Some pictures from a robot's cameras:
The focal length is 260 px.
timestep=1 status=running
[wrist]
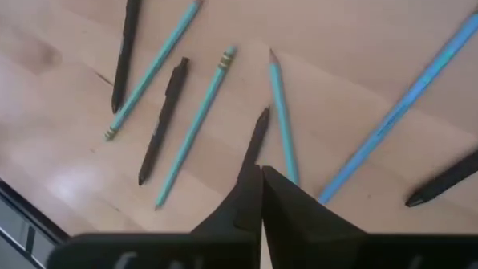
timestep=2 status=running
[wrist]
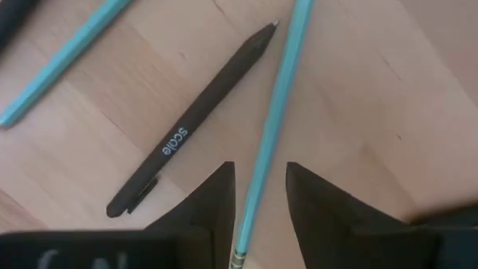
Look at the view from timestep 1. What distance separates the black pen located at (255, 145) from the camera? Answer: around 8.8 inches
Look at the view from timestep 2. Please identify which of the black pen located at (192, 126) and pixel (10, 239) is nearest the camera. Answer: pixel (10, 239)
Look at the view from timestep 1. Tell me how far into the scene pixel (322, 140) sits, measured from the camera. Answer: around 8.2 inches
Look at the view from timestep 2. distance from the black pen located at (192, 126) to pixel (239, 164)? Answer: around 1.3 inches
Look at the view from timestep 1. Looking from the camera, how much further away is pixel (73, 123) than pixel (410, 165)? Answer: around 4.8 inches
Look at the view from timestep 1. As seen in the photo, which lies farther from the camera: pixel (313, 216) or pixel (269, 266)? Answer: pixel (269, 266)
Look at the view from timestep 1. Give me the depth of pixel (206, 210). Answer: around 10.3 inches
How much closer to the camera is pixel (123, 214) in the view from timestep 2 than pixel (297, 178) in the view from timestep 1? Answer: 2.2 inches
